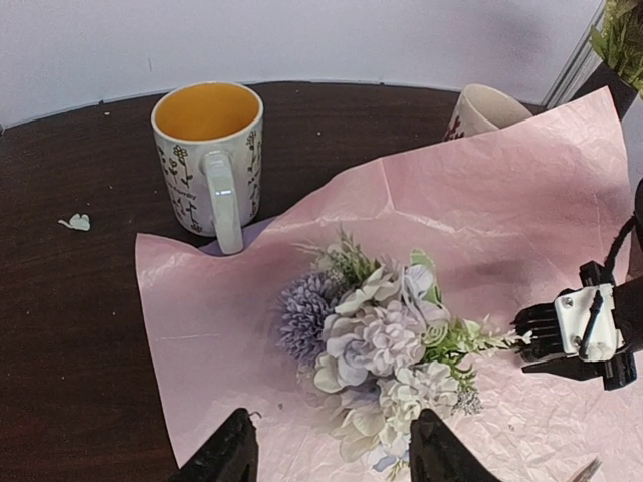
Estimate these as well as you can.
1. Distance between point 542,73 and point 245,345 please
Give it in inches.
32.2 in
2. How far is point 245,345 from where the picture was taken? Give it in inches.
10.1 in
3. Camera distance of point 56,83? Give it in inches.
14.1 in
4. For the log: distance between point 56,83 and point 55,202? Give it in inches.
9.3 in
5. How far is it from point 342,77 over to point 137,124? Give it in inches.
13.5 in
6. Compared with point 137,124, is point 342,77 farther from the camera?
yes
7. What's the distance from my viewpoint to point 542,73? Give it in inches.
23.7 in
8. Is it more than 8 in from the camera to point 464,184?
yes
